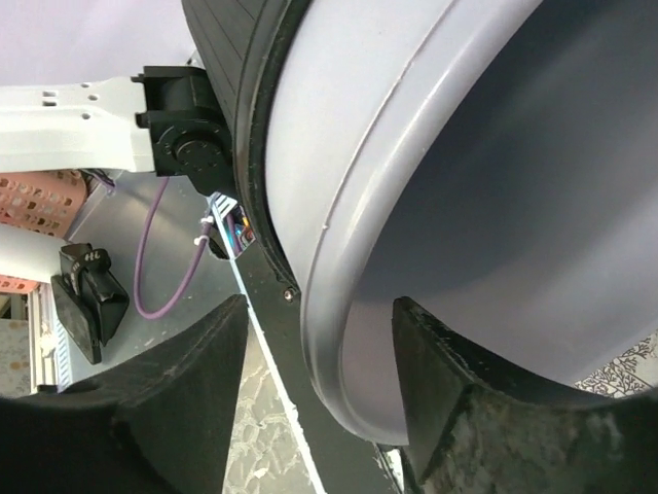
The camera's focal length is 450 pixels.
Find the depth of the spot at pixel [252, 257]. In centimeters, please.
45 centimeters
How far does the camera sit from the spot at pixel [511, 205], in centimeters?
22 centimeters
Please compute the straight-line distance between the spot at pixel [222, 471] and the spot at pixel [511, 205]. In centimeters, please.
18 centimeters
Which is farther out, the spot at pixel [315, 129] or the spot at pixel [393, 434]?
The spot at pixel [393, 434]
how far between the spot at pixel [393, 434] and the spot at pixel [437, 44]
In centimeters, please.
13 centimeters
